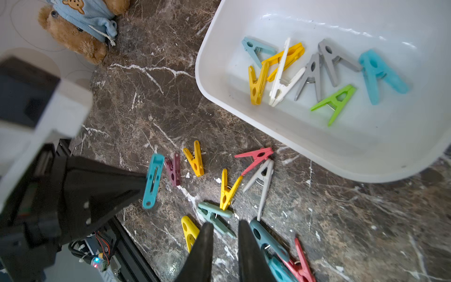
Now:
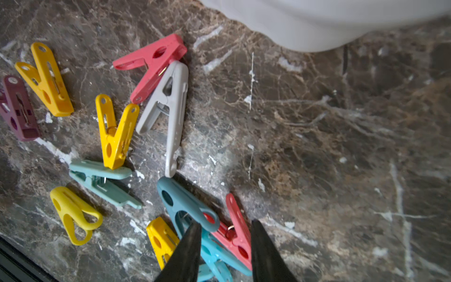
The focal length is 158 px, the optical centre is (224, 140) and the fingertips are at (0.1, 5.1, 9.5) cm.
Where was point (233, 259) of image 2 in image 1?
out of view
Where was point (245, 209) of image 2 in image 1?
[306, 251]
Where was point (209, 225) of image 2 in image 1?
[283, 257]
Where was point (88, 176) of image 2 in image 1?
[209, 212]
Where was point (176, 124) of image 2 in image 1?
[266, 190]
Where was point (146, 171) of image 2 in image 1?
[241, 215]
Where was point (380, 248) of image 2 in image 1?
out of view
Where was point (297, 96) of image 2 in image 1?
[339, 184]
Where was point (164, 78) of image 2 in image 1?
[262, 166]
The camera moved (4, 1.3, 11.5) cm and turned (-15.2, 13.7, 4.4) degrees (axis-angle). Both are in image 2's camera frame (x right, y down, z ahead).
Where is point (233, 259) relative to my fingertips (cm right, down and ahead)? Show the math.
Match in image 1: out of view, so can't triangulate
Depth ≈ 12.5 cm
Right of the camera ≈ 0.7 cm
Down from the camera ≈ 8.8 cm
Offset = (right, down, depth) - fingertips = (0.7, 8.8, 12.5) - (0.1, 5.1, 9.5) = (0.6, 3.7, 3.0) cm
Is that point where the fingertips would close? no
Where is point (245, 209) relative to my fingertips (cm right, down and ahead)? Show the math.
Match in image 1: (306, 251)
Lens distortion: small, but non-square pixels can throw off triangulation
Depth ≈ 12.7 cm
Right of the camera ≈ 1.7 cm
Down from the camera ≈ 5.2 cm
Offset = (right, down, depth) - fingertips = (1.7, 5.2, 12.7) - (0.1, 5.1, 9.5) = (1.6, 0.1, 3.2) cm
Is that point where the fingertips would close? no
